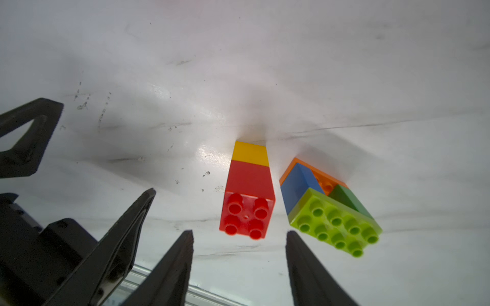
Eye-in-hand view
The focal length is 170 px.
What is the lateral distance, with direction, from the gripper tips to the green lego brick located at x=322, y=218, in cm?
6.1 cm right.
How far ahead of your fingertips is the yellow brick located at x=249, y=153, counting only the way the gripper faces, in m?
~0.070 m.
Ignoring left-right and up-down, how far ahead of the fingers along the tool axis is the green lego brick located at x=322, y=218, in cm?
~3.0 cm.
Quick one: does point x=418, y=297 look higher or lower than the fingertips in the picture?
Lower.
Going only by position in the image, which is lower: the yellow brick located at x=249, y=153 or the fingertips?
The fingertips.
